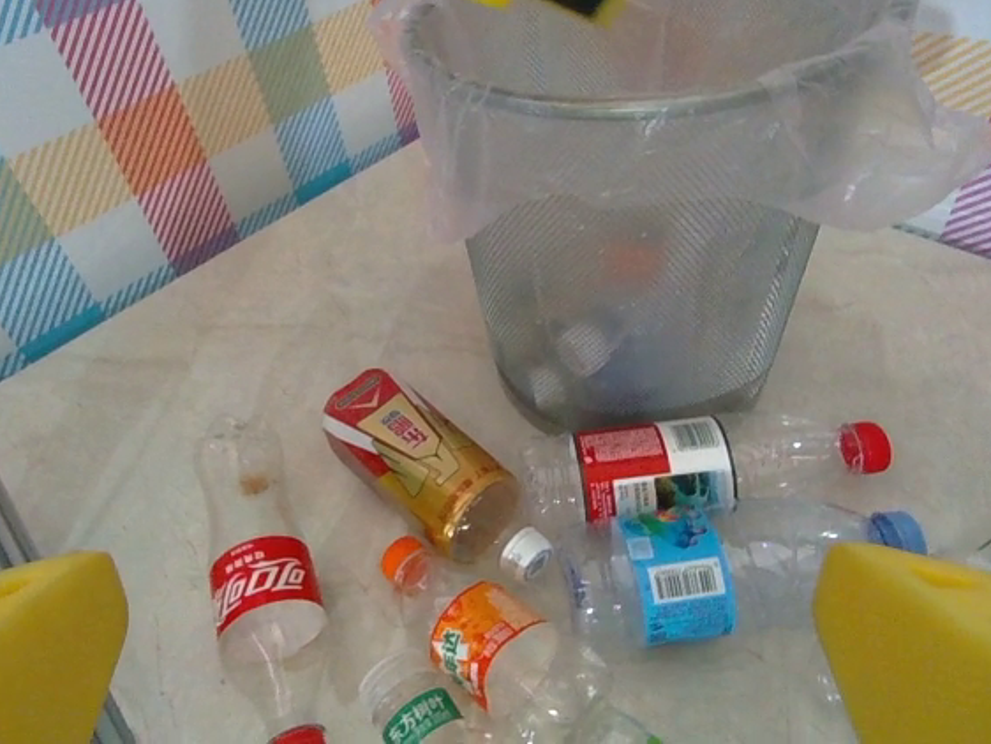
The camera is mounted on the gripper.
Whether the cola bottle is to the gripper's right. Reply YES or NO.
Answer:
NO
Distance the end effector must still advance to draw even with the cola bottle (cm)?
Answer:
21.8 cm
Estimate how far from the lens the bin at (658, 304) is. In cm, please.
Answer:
38.7 cm
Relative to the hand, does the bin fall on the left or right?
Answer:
right
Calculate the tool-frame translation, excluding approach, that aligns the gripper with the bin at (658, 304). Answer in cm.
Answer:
11.0 cm to the right, 8.9 cm down
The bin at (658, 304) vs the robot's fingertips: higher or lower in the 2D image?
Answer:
higher
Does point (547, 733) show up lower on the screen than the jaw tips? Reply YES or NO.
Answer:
YES
